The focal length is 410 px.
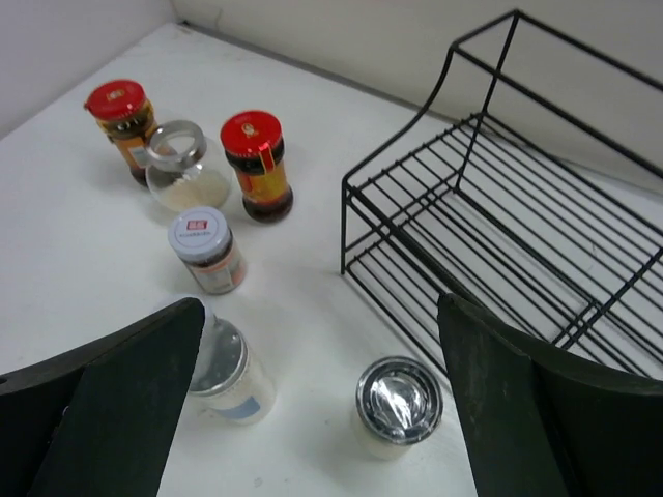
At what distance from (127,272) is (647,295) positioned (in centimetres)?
61.5

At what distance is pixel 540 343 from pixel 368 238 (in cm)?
42.0

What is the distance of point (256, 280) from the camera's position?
489 mm

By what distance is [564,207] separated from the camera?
0.512m

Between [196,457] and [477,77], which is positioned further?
[477,77]

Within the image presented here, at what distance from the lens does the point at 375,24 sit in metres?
0.596

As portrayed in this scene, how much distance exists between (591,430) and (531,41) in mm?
569

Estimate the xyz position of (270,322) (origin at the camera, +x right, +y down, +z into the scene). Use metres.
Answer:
(-0.071, 0.080, 0.462)

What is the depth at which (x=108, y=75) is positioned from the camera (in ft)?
2.303

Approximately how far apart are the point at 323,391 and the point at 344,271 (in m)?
0.142

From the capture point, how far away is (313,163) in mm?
584

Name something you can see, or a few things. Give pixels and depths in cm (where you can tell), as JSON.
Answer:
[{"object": "bench", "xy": [311, 300], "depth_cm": 47.4}, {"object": "silver-capped shaker", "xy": [398, 406], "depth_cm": 29.0}, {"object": "silver-lidded bottle", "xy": [230, 375], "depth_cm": 28.5}, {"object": "black wire rack", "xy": [518, 238]}]

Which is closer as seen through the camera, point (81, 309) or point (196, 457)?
point (196, 457)

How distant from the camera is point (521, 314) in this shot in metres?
0.458

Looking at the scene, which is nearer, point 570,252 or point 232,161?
point 232,161

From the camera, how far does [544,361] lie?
83mm

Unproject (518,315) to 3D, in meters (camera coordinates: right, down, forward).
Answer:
(0.207, 0.072, 0.457)

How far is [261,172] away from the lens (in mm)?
448
